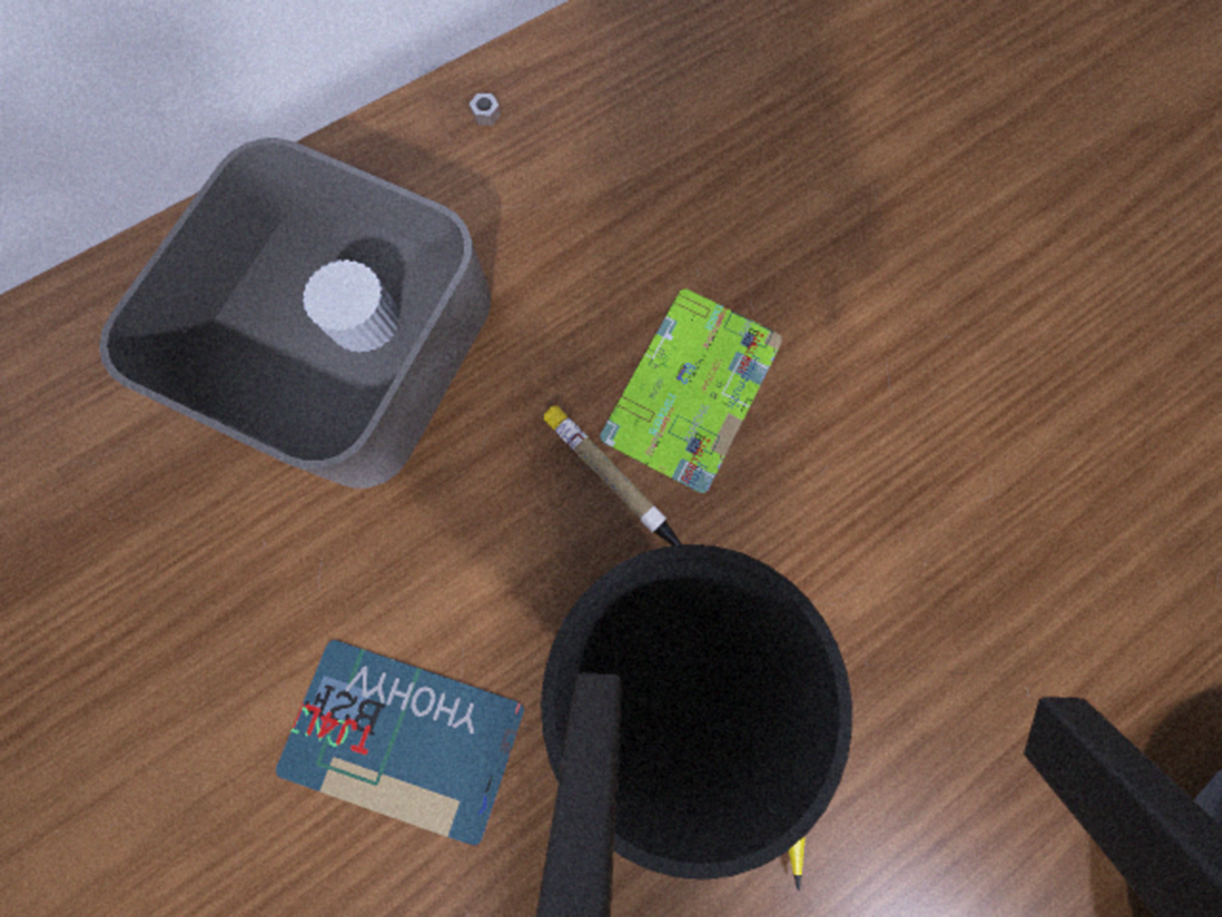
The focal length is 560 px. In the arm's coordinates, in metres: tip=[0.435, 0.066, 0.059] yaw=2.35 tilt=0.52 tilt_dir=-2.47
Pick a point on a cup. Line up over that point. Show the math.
Cup: at (707, 707)
Where the gripper would land: (699, 643)
Gap right in the image ≈ -0.002 m
Gap up in the image ≈ -0.019 m
Image right, in the arm's axes = (cos(yaw), sin(yaw)) = (cos(2.35), sin(2.35)) = (-0.703, 0.711)
Image up, in the arm's axes = (-sin(yaw), cos(yaw)) = (-0.711, -0.703)
Move = gap right × image right + gap up × image up = -0.002 × (-0.703, 0.711) + (-0.019) × (-0.711, -0.703) = (0.015, 0.012) m
Target = tip + move = (0.435, 0.066) + (0.015, 0.012) = (0.450, 0.078) m
Distance to move = √(0.015² + 0.012²) = 0.019 m
Lined up already (within 0.02 m)? 0.019 < 0.02, so yes
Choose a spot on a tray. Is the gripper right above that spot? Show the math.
Tray: at (256, 329)
Where the gripper would land: (699, 643)
Gap right in the image ≈ -0.206 m
Gap up in the image ≈ 0.130 m
Image right, in the arm's axes = (cos(yaw), sin(yaw)) = (cos(2.35), sin(2.35)) = (-0.703, 0.711)
Image up, in the arm's axes = (-sin(yaw), cos(yaw)) = (-0.711, -0.703)
Move = gap right × image right + gap up × image up = -0.206 × (-0.703, 0.711) + 0.130 × (-0.711, -0.703) = (0.052, -0.238) m
Target = tip + move = (0.435, 0.066) + (0.052, -0.238) = (0.487, -0.172) m
Distance to move = √(0.052² + (-0.238)²) = 0.244 m
Lined up (within 0.02 m)? 0.244 ≥ 0.02, so no
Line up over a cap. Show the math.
Cap: at (352, 306)
Where the gripper would land: (699, 643)
Gap right in the image ≈ -0.153 m
Gap up in the image ≈ 0.133 m
Image right, in the arm's axes = (cos(yaw), sin(yaw)) = (cos(2.35), sin(2.35)) = (-0.703, 0.711)
Image up, in the arm's axes = (-sin(yaw), cos(yaw)) = (-0.711, -0.703)
Move = gap right × image right + gap up × image up = -0.153 × (-0.703, 0.711) + 0.133 × (-0.711, -0.703) = (0.013, -0.202) m
Target = tip + move = (0.435, 0.066) + (0.013, -0.202) = (0.448, -0.136) m
Distance to move = √(0.013² + (-0.202)²) = 0.202 m
Lined up already (within 0.02 m)? 0.202 ≥ 0.02, so no
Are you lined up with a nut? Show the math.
Nut: at (485, 104)
Where the gripper would land: (699, 643)
Gap right in the image ≈ -0.113 m
Gap up in the image ≈ 0.260 m
Image right, in the arm's axes = (cos(yaw), sin(yaw)) = (cos(2.35), sin(2.35)) = (-0.703, 0.711)
Image up, in the arm's axes = (-sin(yaw), cos(yaw)) = (-0.711, -0.703)
Move = gap right × image right + gap up × image up = -0.113 × (-0.703, 0.711) + 0.260 × (-0.711, -0.703) = (-0.105, -0.263) m
Target = tip + move = (0.435, 0.066) + (-0.105, -0.263) = (0.330, -0.197) m
Distance to move = √((-0.105)² + (-0.263)²) = 0.283 m
Lined up (within 0.02 m)? 0.283 ≥ 0.02, so no
